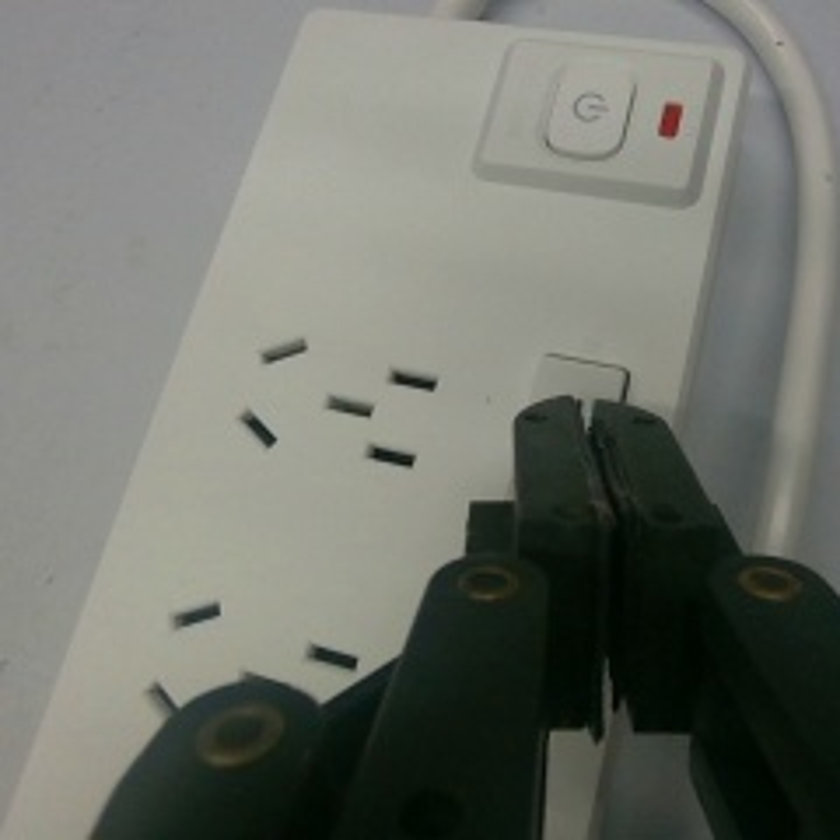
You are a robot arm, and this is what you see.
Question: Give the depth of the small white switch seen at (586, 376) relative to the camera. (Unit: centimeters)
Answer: The depth is 11.8 centimeters.

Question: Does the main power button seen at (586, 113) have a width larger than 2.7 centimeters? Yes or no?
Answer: no

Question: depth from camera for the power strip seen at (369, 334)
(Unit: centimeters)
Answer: Estimated at 12.6 centimeters.

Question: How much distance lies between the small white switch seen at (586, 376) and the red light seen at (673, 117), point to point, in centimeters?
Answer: Looks like 4.6 centimeters.

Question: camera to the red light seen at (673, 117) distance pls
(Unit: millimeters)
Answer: 125 millimeters.

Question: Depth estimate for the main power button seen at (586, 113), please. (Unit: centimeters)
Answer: About 12.7 centimeters.

